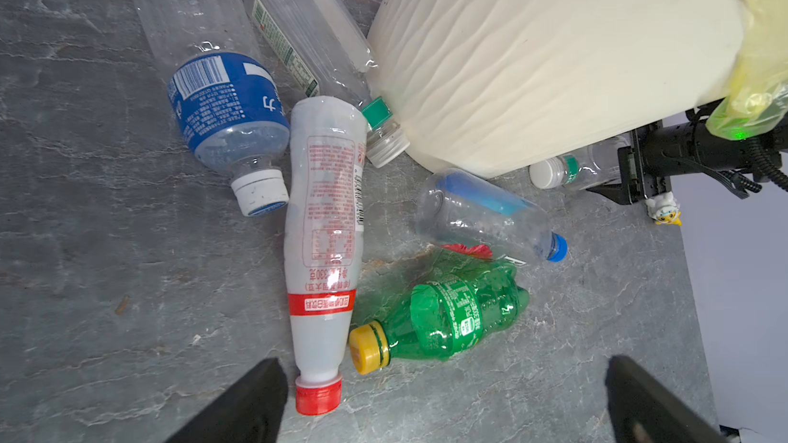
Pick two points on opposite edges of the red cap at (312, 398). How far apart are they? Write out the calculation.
Real span ≈ 2.9 cm
Edges: (296, 401), (341, 395)
Span in pixels = √((341 - 296)² + (401 - 395)²) = 45 px
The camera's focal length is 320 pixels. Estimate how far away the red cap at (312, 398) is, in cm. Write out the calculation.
Distance from the camera = focal length × real span / span in pixels = 320 × 2.9 / 45 = 20.6 cm
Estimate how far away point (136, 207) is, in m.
0.211
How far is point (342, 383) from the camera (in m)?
0.253
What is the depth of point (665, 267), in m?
0.586
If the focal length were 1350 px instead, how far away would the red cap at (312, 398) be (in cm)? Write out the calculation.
Distance from the camera = focal length × real span / span in pixels = 1350 × 2.9 / 45 = 87.0 cm
